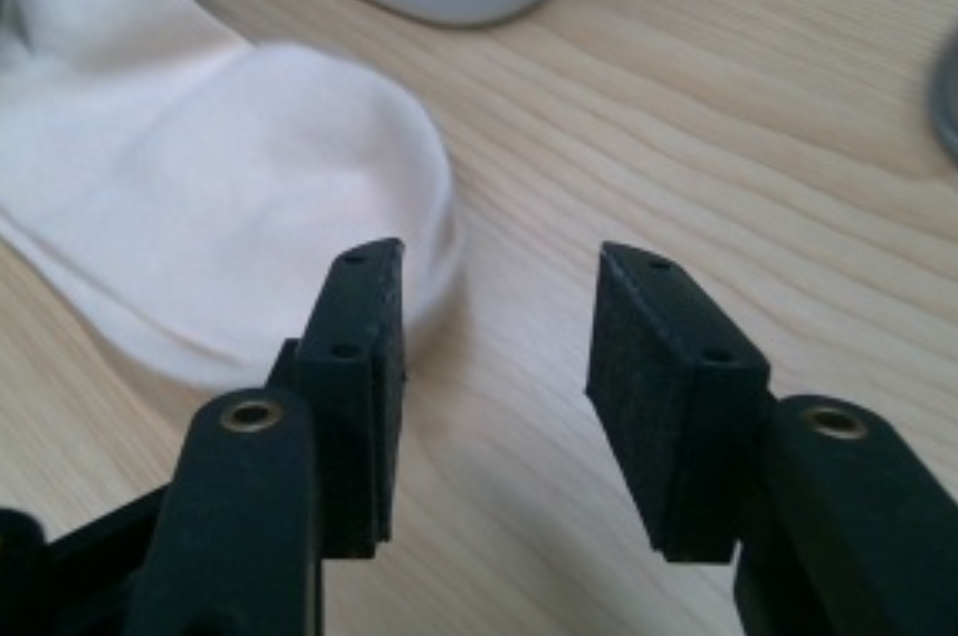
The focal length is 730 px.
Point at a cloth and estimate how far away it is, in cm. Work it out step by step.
Pixel: (179, 159)
Endpoints: (69, 299), (292, 45)
Size in pixels = √((292 - 69)² + (299 - 45)²) = 338 px
Actual size ≈ 8.2 cm
Distance from the camera = focal length × actual size / size in pixels = 730 × 8.2 / 338 = 17.7 cm
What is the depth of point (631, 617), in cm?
11.9
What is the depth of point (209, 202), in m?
0.18
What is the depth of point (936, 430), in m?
0.13
